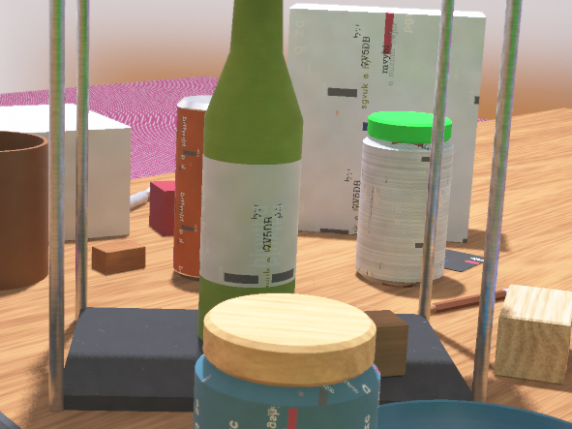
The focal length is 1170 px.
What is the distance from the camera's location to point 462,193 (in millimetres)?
1013

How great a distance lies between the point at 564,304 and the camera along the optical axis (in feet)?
2.399

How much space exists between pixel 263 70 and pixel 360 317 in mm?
284

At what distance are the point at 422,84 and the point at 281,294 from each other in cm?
57.5

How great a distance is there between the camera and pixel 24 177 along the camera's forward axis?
2.699 ft

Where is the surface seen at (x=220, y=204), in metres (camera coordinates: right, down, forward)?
(-0.039, -0.006, 0.694)

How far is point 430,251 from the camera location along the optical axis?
30.79 inches

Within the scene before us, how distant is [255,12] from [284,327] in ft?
1.013

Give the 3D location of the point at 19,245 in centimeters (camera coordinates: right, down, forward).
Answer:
(-19.0, 2.2, 83.1)

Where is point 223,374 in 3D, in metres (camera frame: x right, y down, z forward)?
(-0.022, 0.056, 0.409)

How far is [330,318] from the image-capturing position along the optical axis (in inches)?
16.75

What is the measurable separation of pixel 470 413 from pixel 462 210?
44.6 cm

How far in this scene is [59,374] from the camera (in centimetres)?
62.2

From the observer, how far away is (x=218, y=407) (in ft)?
1.332

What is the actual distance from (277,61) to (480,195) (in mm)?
577

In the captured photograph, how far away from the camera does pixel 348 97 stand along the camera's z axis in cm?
100.5

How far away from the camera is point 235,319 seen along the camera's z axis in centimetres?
41.9

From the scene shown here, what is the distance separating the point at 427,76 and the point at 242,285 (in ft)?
1.194
